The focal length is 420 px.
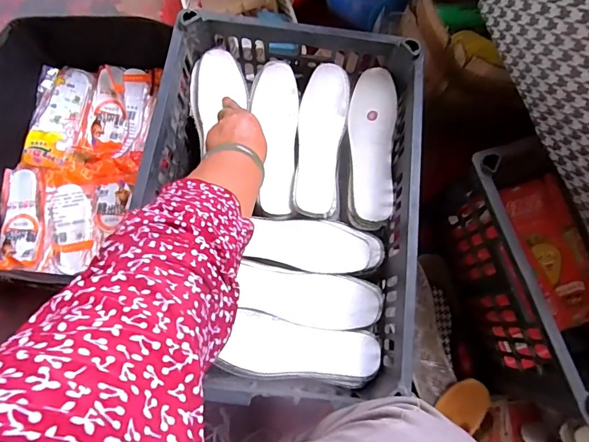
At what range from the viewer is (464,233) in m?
0.665

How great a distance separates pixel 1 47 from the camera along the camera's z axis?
2.144 feet

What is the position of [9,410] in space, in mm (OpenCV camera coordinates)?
(-90, 60, 138)

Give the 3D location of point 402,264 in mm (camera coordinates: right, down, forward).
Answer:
(132, 53, 509)

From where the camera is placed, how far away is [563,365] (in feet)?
1.575

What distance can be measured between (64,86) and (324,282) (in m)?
0.602

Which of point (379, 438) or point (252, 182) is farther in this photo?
point (252, 182)

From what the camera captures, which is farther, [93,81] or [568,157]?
[93,81]

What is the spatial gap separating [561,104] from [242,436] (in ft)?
2.184

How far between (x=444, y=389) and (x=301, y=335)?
0.296 m

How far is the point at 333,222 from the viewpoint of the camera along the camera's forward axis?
597 mm

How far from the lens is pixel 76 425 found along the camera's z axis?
0.145 meters

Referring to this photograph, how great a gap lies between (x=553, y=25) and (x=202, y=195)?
16.61 inches

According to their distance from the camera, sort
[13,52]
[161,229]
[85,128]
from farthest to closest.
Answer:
[85,128]
[13,52]
[161,229]

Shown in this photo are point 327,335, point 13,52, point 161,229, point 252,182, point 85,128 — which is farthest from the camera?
point 85,128

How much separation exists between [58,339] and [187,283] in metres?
0.086

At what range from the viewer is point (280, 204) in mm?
597

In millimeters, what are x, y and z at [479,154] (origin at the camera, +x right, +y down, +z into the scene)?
(242, -86, 540)

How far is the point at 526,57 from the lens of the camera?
19.65 inches

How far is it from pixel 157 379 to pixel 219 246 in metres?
0.144

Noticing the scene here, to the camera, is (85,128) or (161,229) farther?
(85,128)

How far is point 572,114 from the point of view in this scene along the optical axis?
461mm

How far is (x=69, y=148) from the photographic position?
0.755m
